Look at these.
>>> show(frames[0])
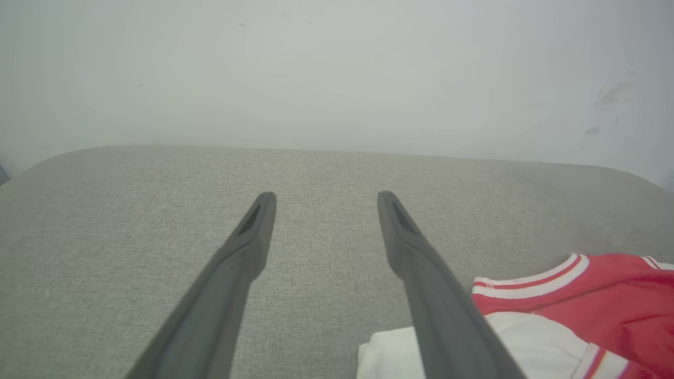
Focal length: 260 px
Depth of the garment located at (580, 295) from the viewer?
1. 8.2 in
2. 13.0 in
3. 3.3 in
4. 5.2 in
1.

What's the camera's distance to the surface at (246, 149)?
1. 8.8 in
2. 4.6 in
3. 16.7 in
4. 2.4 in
3.

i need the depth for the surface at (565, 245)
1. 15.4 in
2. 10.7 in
2.

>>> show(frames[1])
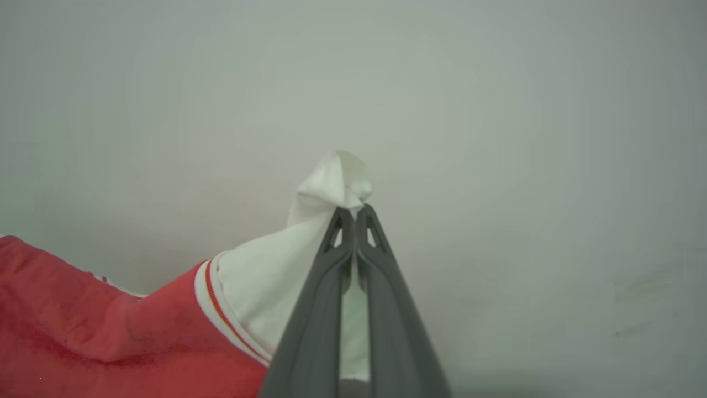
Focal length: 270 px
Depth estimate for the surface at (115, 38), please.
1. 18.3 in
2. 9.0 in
2.

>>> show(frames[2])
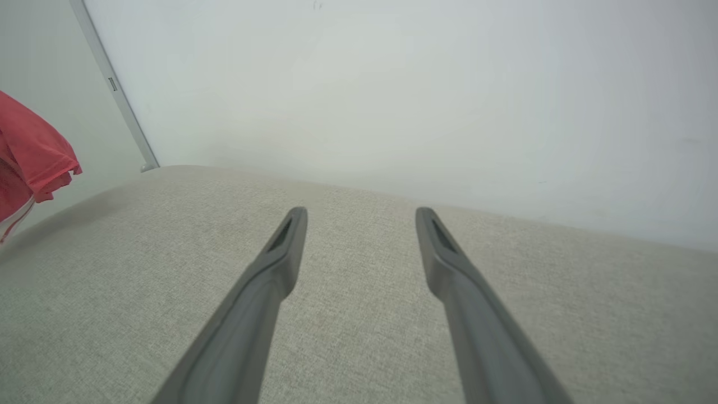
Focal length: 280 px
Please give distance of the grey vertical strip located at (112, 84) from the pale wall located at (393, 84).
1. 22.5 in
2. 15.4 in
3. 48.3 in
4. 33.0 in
4.

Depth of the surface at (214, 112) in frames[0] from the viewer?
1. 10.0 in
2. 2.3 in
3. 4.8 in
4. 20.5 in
4.

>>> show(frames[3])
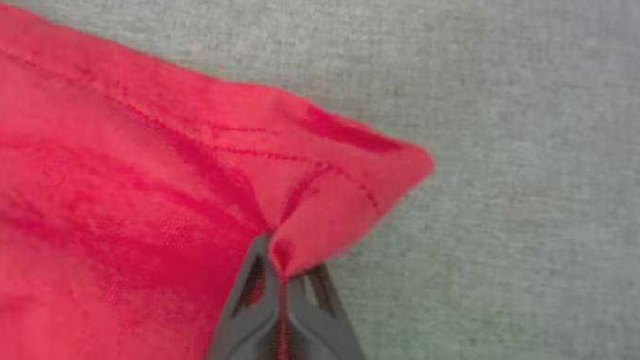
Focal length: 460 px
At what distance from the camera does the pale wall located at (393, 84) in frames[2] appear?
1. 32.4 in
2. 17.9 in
2.

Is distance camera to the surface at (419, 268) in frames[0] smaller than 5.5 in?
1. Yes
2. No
1.

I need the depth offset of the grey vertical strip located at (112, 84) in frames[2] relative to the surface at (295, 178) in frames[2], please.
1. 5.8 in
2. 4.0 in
2.

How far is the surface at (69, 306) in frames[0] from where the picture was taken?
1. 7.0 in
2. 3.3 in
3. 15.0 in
1.

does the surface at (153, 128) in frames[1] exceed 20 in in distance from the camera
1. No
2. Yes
1.

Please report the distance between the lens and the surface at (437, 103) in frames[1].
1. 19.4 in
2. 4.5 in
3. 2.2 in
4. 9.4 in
4.

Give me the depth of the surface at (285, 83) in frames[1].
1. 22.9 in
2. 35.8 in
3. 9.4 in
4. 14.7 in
3.

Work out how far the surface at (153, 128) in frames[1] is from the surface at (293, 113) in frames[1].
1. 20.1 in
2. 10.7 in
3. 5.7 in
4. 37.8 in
3.

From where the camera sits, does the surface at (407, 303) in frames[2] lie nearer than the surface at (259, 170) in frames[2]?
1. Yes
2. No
1.

